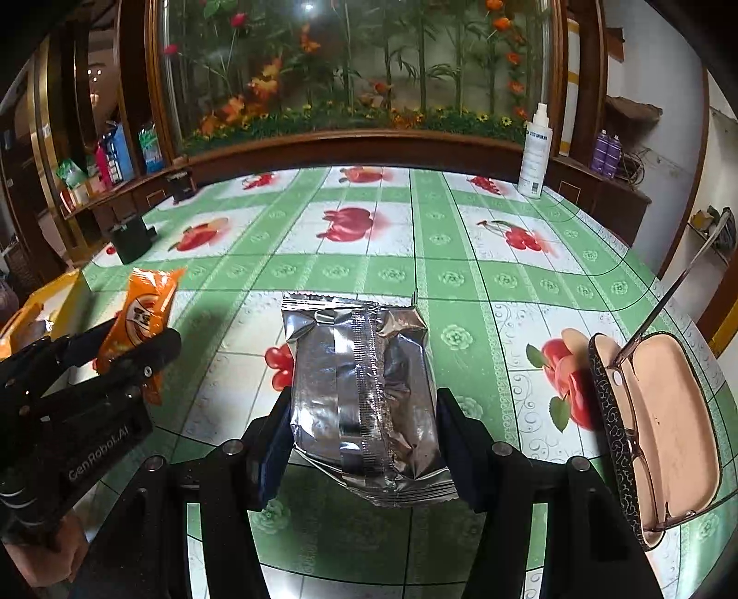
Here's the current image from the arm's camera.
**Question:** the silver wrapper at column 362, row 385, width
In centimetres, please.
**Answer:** Roughly 5.6 cm.

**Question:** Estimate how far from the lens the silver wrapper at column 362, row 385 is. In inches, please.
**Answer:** About 4.1 in.

